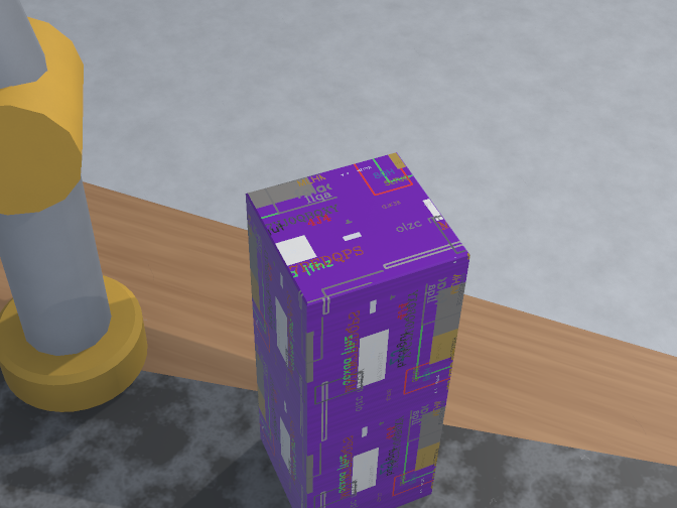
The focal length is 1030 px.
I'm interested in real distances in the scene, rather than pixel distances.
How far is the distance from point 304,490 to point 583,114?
184.6 centimetres

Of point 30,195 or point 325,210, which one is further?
point 30,195

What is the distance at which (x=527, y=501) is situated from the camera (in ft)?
1.953

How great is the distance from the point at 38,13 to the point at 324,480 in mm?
2174

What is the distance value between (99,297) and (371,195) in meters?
0.211

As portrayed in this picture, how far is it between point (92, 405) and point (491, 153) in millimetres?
1621

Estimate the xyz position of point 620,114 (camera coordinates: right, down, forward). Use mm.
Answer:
(617, -306, 2252)

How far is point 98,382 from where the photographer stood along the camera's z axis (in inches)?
24.31

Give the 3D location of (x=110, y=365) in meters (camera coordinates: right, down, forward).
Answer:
(-0.136, 0.066, 0.617)

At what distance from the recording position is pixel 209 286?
0.707 m

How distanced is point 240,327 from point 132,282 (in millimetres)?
85

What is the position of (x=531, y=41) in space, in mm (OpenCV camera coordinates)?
(456, -502, 2436)

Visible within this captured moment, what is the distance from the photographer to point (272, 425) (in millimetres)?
575

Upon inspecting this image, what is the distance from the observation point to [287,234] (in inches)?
18.03

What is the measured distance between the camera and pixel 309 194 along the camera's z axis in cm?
47.6

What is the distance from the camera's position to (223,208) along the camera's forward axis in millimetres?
2022

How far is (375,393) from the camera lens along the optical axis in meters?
0.498

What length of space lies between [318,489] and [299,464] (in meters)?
0.018

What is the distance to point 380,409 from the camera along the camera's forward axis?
510 mm
